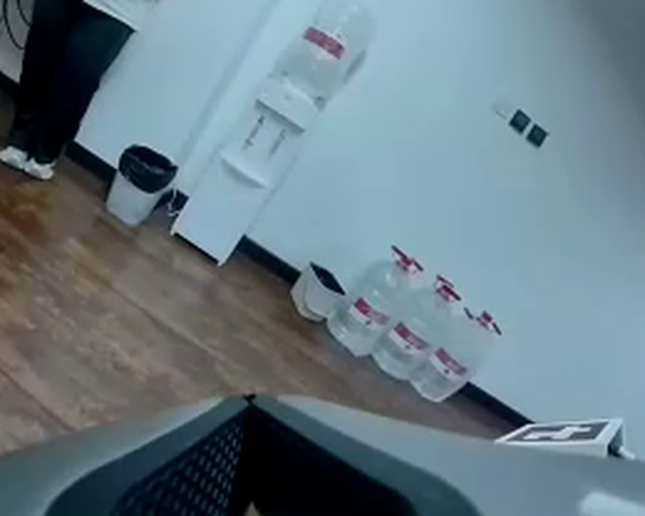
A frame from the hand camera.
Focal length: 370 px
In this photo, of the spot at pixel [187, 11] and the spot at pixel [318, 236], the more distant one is the spot at pixel [318, 236].
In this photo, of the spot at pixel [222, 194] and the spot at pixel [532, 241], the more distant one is the spot at pixel [532, 241].
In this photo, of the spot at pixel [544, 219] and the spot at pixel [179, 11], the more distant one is the spot at pixel [544, 219].
